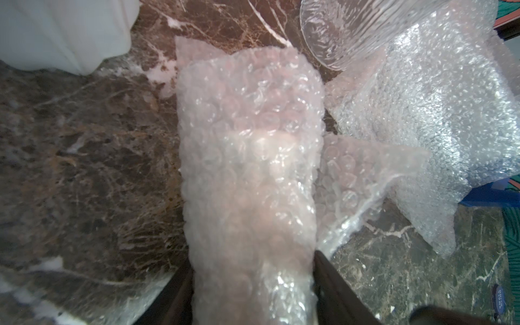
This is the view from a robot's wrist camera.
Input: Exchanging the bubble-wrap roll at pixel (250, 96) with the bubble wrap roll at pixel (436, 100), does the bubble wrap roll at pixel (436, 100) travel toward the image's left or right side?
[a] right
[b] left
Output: b
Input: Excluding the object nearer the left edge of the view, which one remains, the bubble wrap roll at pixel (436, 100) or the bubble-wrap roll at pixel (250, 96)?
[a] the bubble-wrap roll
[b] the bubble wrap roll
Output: b
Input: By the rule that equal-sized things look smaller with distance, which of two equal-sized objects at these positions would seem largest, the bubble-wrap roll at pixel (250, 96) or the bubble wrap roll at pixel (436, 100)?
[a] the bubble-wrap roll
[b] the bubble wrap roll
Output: a
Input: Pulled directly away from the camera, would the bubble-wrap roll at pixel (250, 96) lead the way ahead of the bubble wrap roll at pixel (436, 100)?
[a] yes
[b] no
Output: b
